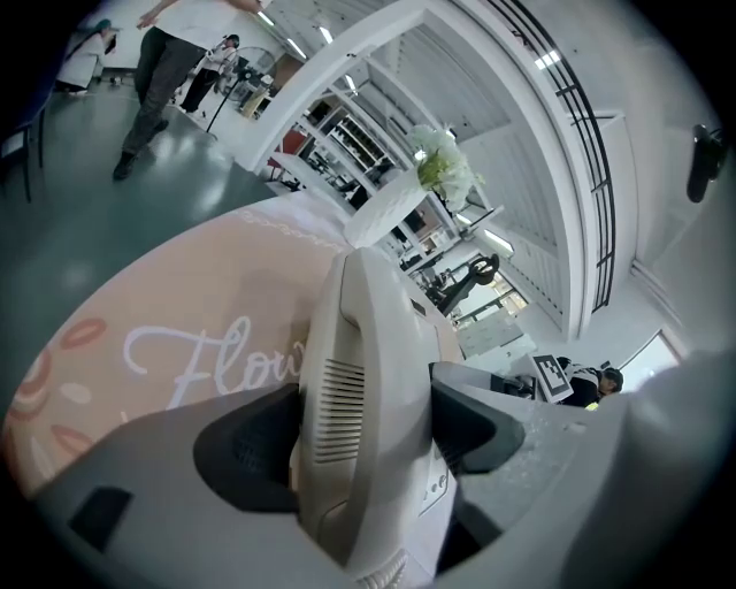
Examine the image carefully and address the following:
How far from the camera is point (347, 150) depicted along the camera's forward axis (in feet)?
15.577

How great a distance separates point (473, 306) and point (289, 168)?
5388 millimetres

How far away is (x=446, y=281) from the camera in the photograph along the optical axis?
5085 mm

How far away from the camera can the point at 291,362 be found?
124 mm

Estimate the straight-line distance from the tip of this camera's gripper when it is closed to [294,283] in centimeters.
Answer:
12.3

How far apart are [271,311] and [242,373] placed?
5.7 centimetres

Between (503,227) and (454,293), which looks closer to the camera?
(454,293)

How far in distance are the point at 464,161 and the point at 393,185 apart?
12.4cm

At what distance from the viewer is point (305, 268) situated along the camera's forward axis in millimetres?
199

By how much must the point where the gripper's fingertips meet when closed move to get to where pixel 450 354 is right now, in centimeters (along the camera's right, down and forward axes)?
(24.3, 11.9, 36.3)

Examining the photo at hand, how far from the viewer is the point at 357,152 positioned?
4.785 m

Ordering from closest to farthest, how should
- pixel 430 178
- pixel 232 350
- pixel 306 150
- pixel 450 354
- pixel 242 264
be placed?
pixel 232 350
pixel 242 264
pixel 430 178
pixel 450 354
pixel 306 150

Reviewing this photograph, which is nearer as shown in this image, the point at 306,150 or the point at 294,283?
the point at 294,283

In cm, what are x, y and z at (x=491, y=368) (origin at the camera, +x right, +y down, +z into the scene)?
(242.5, 138.8, 278.5)

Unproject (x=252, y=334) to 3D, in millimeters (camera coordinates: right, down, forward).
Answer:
(-83, 27, 113)

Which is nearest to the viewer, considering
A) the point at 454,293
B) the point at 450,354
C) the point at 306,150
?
the point at 450,354

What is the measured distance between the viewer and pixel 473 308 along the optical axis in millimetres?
4672

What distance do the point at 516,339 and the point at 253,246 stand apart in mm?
4174

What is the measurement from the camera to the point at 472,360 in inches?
124.55

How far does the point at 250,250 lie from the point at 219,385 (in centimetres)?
12.3

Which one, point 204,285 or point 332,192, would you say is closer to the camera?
point 204,285

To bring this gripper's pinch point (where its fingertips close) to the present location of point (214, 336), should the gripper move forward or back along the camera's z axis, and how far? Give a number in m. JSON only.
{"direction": "back", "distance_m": 0.019}

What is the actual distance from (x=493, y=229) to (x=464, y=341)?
2.741 meters

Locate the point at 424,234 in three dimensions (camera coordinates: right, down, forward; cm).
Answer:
(84.4, -89.7, 232.8)

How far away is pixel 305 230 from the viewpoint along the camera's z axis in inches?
9.53

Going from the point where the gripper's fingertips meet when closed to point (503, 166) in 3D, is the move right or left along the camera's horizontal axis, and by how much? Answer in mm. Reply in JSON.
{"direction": "right", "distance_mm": 2075}

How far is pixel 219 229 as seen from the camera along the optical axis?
128mm
